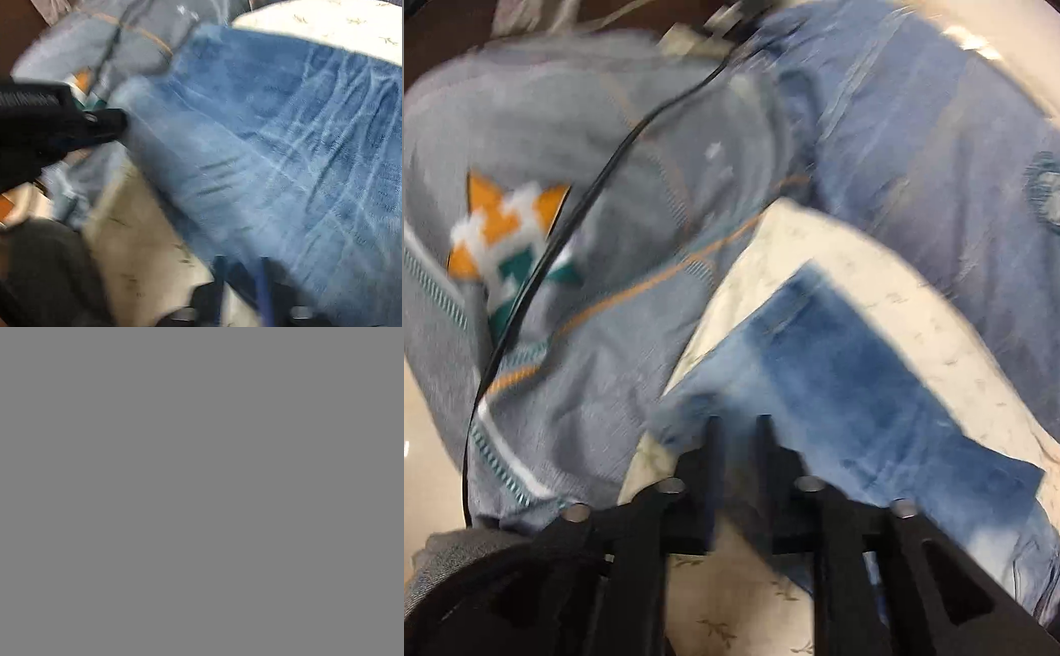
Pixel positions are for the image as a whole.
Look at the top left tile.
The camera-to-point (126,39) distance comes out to 347 mm.
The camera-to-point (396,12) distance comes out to 235 mm.
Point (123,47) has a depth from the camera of 341 mm.
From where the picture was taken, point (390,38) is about 222 mm away.
